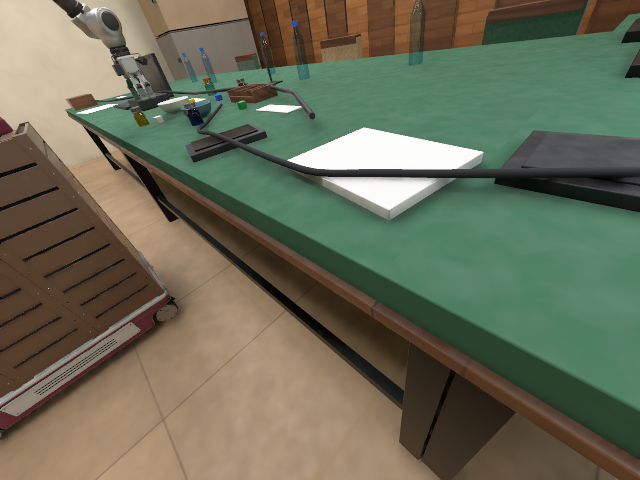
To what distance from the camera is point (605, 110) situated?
1.494ft

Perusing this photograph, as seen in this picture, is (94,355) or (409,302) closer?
(409,302)

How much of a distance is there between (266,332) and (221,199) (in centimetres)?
74.7

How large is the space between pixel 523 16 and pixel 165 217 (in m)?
2.699

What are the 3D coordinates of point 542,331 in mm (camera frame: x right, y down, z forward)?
(164, 68, 187)

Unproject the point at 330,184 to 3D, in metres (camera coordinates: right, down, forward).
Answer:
(0.016, -0.086, 0.393)

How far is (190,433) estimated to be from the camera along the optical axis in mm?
835

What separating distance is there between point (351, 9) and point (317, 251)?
14.000 ft

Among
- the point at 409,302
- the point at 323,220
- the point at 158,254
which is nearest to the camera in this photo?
the point at 409,302

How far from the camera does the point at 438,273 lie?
0.799 ft

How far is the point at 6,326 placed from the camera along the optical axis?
81.3cm

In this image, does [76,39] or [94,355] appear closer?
[94,355]

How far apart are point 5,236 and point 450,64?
5.370 ft

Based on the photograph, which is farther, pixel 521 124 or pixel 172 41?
pixel 172 41

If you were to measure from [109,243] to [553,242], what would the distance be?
121.7 cm

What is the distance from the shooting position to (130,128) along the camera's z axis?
1164 millimetres

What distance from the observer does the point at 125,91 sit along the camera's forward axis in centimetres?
396.0

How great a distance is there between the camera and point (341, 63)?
1702 millimetres

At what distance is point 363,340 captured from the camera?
3.205 feet

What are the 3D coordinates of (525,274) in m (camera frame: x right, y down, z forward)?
(0.184, 0.031, 0.227)

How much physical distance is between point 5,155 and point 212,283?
2.832 feet

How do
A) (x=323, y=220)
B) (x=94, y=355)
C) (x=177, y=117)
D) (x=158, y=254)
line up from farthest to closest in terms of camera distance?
1. (x=158, y=254)
2. (x=177, y=117)
3. (x=94, y=355)
4. (x=323, y=220)

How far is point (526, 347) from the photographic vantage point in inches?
7.13
